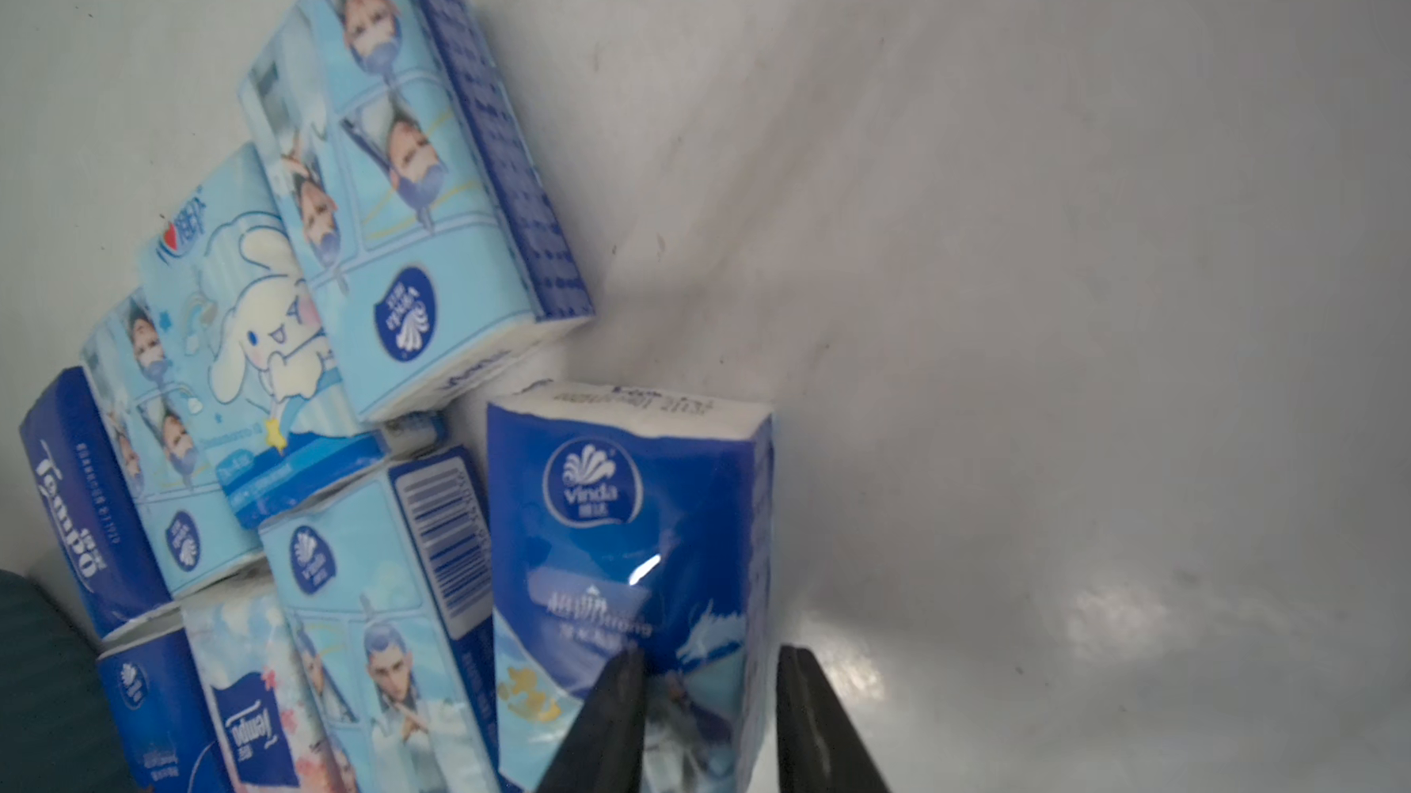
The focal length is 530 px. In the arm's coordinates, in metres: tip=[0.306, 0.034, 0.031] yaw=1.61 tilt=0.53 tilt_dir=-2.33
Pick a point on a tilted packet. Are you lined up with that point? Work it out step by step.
Tilted packet: pixel (630, 528)
Spot straight below the gripper: (712, 679)
Error right in the image ≈ -0.007 m
Error up in the image ≈ 0.030 m
Image right, in the arm's axes = (cos(yaw), sin(yaw)) = (cos(1.61), sin(1.61)) = (-0.039, 0.999)
Image up, in the arm's axes = (-sin(yaw), cos(yaw)) = (-0.999, -0.039)
Move = error right × image right + error up × image up = -0.007 × (-0.039, 0.999) + 0.030 × (-0.999, -0.039) = (-0.030, -0.008) m
New position = tip + move = (0.306, 0.034) + (-0.030, -0.008) = (0.276, 0.026) m
Length of the move = √((-0.030)² + (-0.008)²) = 0.031 m
Lined up (within 0.02 m)? 0.031 ≥ 0.02, so no
